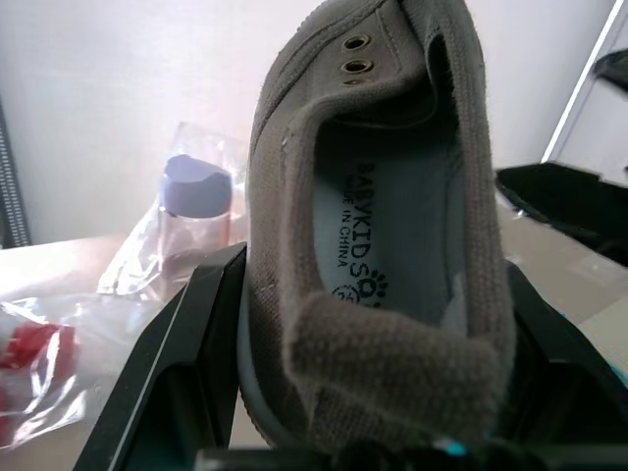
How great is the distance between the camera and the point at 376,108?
0.282 feet

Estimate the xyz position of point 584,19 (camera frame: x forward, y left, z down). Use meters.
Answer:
(0.856, -0.613, -0.494)

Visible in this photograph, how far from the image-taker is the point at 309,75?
0.103 meters

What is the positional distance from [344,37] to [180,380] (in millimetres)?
93

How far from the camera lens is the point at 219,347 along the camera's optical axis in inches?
2.65

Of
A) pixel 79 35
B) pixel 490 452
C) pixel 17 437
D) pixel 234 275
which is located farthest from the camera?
pixel 79 35

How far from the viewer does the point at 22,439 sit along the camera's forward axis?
0.849 feet

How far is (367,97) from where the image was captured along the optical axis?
0.081 m

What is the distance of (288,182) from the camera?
0.069m

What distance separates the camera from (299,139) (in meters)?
0.074

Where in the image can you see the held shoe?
(392, 245)

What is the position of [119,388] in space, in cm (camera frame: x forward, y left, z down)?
(6.1, 3.1, 2.4)

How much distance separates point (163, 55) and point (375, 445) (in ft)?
1.708

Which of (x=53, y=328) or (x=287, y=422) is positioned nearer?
(x=287, y=422)

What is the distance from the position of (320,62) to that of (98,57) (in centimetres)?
44.0

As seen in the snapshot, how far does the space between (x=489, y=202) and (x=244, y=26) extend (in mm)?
538

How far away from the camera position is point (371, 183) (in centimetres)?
10.6

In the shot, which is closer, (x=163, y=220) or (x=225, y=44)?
(x=163, y=220)
